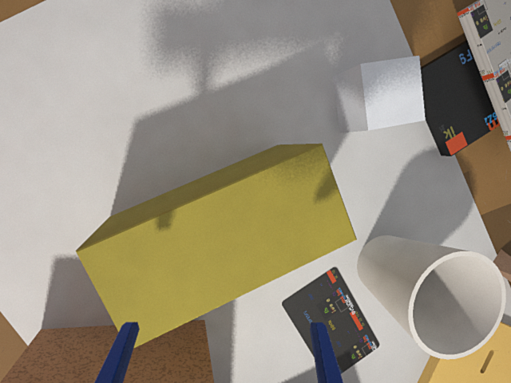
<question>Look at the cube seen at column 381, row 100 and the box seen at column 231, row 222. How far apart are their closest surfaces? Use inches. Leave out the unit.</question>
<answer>2.0</answer>
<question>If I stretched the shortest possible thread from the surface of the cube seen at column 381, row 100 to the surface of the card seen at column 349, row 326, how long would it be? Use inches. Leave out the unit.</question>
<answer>4.2</answer>
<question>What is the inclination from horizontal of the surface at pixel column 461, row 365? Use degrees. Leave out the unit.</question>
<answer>0</answer>
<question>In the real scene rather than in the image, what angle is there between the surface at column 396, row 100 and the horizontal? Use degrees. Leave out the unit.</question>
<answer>0</answer>
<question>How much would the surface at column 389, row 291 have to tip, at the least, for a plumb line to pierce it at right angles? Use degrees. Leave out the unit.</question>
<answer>83</answer>
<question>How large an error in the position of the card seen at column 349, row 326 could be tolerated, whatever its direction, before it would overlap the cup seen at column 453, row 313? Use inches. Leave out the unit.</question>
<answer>0.5</answer>
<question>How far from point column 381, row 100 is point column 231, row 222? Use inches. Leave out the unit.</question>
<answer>5.3</answer>
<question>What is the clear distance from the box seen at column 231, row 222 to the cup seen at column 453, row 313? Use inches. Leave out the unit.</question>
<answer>2.0</answer>
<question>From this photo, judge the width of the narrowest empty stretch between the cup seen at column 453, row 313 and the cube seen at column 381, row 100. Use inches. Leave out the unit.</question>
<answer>3.3</answer>
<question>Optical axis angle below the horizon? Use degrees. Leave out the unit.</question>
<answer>76</answer>
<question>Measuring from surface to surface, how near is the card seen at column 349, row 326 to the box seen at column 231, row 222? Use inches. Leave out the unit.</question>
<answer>2.1</answer>
